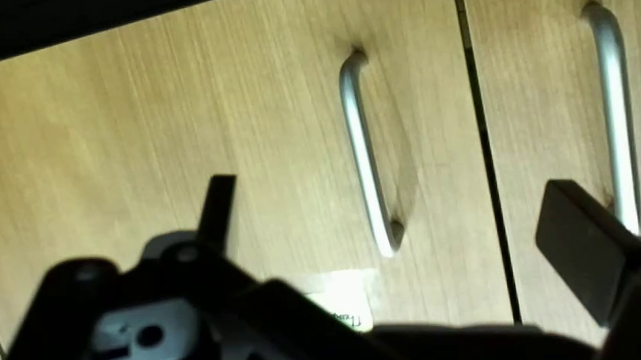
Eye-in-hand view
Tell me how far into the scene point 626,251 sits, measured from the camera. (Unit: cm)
About 13 cm
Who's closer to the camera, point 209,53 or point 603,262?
Point 603,262
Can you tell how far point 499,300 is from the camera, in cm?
About 31 cm
